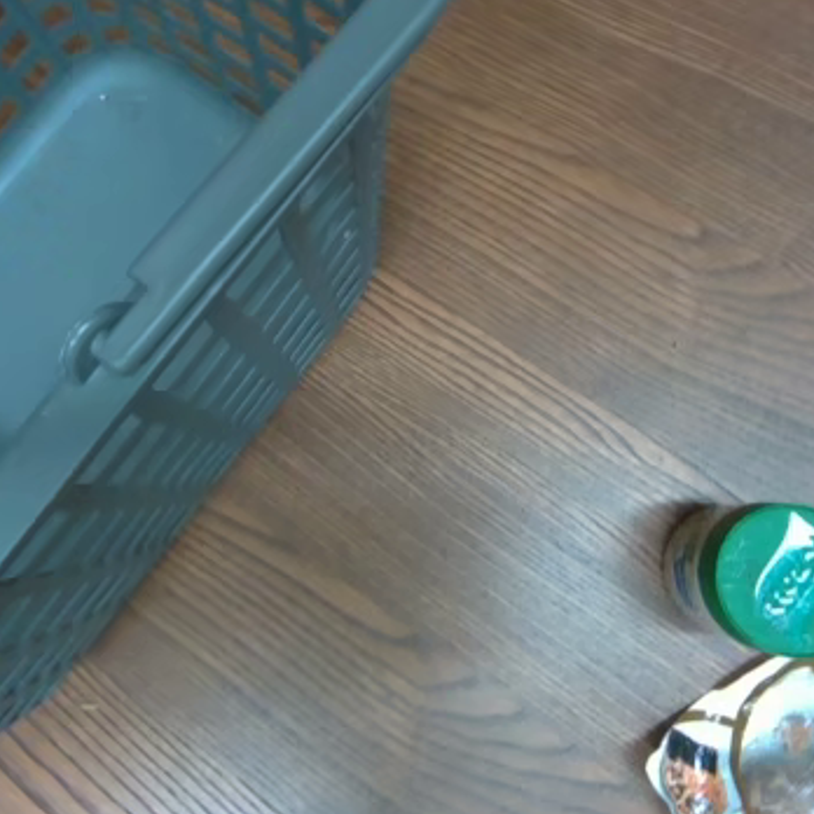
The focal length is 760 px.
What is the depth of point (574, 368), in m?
0.432
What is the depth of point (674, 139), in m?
0.449
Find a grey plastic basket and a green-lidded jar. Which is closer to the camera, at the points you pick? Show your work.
Grey plastic basket: at (1, 202), depth ≈ 44.4 cm
Green-lidded jar: at (763, 562), depth ≈ 32.3 cm
Comparison: 32.3 < 44.4
Answer: green-lidded jar
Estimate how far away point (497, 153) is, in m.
0.458
